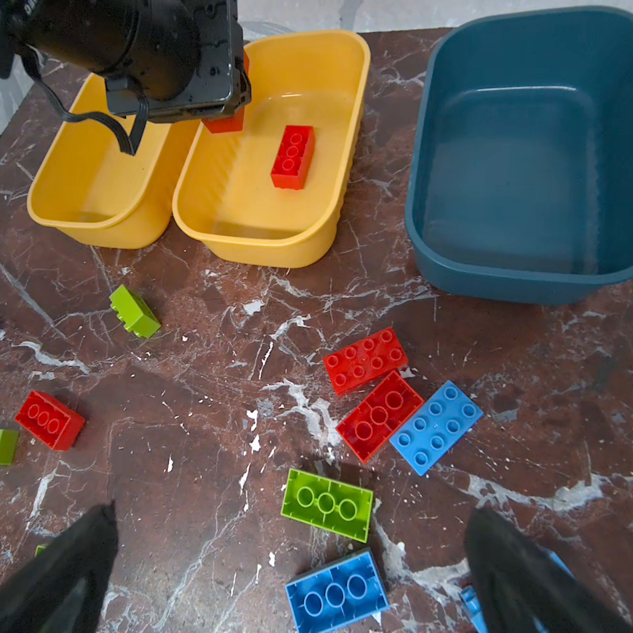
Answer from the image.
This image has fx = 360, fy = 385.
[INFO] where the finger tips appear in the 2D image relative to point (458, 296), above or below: Below.
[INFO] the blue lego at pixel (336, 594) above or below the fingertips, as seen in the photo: Below.
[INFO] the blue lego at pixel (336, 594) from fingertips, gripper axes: 0.037m right, then 0.183m down, then 0.078m forward.
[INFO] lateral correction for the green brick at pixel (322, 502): Right.
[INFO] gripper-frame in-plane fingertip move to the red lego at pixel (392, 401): 0.087m right, then 0.095m down.
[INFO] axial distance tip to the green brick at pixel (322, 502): 0.120m.
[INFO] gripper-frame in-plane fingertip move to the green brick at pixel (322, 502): 0.029m right, then 0.149m down.
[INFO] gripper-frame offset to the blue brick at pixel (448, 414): 0.124m right, then 0.091m down, then 0.144m forward.
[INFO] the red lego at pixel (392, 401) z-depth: 0.283m.
